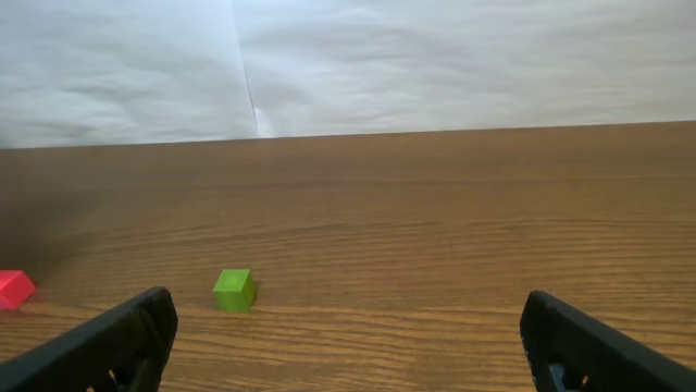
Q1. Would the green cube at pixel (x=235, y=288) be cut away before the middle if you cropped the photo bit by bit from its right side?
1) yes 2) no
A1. 2

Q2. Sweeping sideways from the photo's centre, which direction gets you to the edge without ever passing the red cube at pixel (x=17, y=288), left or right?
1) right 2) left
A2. 1

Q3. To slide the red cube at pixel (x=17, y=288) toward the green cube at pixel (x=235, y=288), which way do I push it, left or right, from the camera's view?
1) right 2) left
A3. 1

